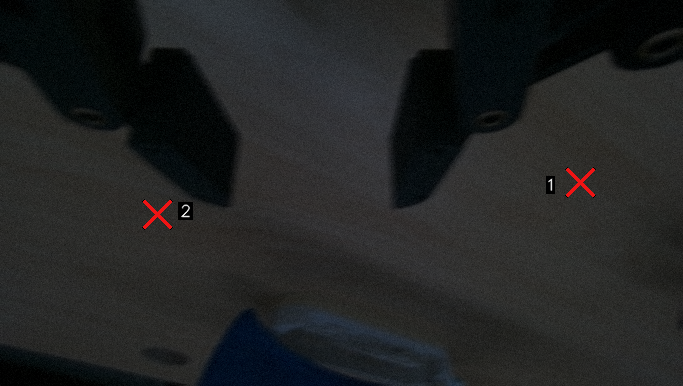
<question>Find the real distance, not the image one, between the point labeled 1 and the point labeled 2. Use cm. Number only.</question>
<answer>23.8</answer>
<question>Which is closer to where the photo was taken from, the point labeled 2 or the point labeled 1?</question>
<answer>point labeled 1</answer>
